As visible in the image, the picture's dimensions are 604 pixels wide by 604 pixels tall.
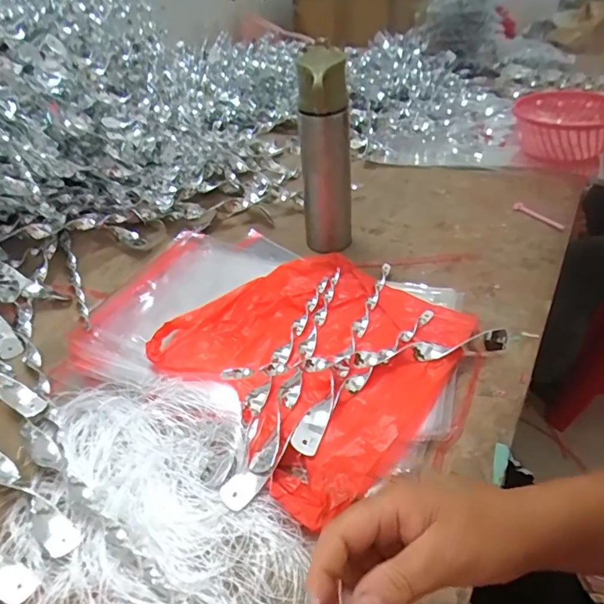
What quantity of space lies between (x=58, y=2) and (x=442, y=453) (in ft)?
3.043

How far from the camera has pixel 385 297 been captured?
57.0cm

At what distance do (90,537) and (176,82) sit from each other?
76.2 cm

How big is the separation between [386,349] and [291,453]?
0.154m

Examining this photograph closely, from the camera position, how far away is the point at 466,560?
0.245 metres

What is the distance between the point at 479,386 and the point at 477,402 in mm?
23

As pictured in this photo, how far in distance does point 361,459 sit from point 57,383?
13.83 inches

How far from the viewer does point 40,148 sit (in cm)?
71.7

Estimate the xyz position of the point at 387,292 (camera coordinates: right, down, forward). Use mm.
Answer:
(105, -12, 579)

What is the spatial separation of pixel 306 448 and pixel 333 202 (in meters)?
0.351

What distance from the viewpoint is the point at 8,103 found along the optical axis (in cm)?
73.1

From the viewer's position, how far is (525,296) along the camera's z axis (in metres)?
0.567

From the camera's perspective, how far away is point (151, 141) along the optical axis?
829mm

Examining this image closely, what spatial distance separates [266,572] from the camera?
1.146ft

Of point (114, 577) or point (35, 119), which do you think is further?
point (35, 119)

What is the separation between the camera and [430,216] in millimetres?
732

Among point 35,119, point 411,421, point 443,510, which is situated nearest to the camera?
point 443,510

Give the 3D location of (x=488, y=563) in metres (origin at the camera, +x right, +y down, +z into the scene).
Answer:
(0.097, 0.137, 0.247)

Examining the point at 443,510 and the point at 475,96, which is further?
the point at 475,96

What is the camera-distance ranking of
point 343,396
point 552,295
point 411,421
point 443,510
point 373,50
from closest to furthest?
point 443,510, point 411,421, point 343,396, point 552,295, point 373,50

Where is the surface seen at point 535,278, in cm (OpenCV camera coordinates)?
(29.2, -2.9, 59.0)

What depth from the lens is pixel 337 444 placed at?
1.361 ft

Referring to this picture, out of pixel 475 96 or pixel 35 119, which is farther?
pixel 475 96
